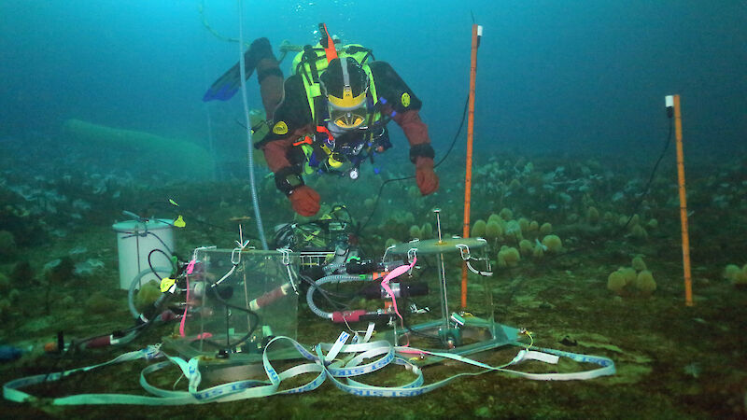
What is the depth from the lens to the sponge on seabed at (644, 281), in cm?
393.6
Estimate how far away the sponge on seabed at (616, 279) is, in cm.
407.8
